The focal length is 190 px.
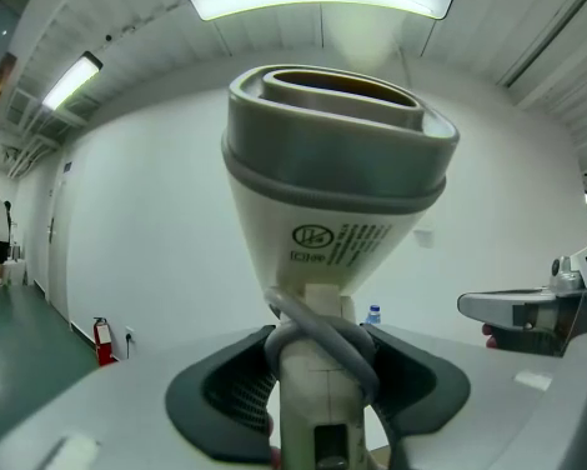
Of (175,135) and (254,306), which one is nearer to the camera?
(254,306)

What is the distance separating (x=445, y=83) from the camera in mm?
851

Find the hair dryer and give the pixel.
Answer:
(322, 208)

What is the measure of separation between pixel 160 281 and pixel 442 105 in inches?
83.81

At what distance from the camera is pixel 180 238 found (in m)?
1.074

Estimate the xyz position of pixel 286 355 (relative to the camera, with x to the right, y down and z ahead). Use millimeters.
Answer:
(-4, 47, 66)

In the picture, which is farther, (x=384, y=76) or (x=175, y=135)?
(x=175, y=135)

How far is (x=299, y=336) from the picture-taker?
68 millimetres

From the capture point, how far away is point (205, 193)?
3.507 feet

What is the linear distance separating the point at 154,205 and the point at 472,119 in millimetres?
2204

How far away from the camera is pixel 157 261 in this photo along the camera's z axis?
109.8cm

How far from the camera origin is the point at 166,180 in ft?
3.777

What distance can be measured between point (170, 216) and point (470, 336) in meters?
1.907

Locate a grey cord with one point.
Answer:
(346, 349)

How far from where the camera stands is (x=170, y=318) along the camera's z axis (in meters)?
1.042

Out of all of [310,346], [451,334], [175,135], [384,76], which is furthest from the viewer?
[175,135]

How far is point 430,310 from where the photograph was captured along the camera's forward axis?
76.3cm

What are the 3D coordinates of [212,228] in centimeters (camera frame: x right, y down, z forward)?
(-45.3, -3.9, 103.2)

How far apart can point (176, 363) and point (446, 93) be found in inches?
99.85
